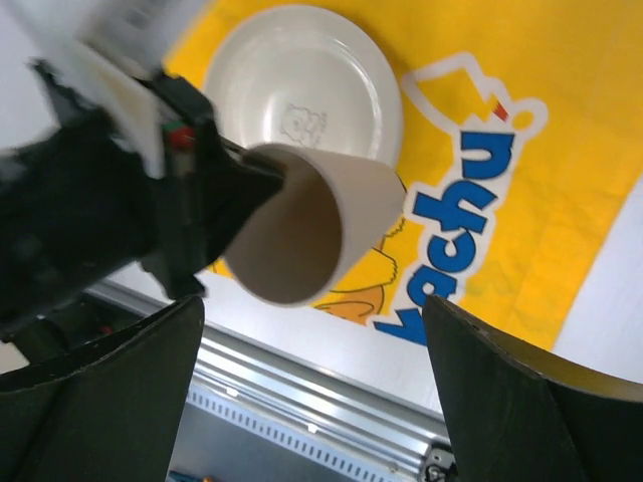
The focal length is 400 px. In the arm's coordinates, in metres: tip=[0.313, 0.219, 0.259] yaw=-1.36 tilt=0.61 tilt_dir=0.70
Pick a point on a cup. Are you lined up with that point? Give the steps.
Cup: at (277, 271)
Going straight down, the gripper lands at: (341, 256)
Gap right in the picture: about -0.047 m
Gap up in the picture: about -0.028 m
Picture right, in the arm's axes = (cos(yaw), sin(yaw)) = (cos(-1.36), sin(-1.36)) = (0.209, -0.978)
Picture up, in the arm's axes = (-sin(yaw), cos(yaw)) = (0.978, 0.209)
Move = gap right * picture right + gap up * picture up = -0.047 * (0.209, -0.978) + (-0.028) * (0.978, 0.209) = (-0.037, 0.040) m
New position = tip + move = (0.313, 0.219) + (-0.037, 0.040) = (0.276, 0.259) m
Distance to move = sqrt((-0.037)^2 + 0.040^2) = 0.054 m
Lined up (within 0.02 m)? 0.054 >= 0.02, so no
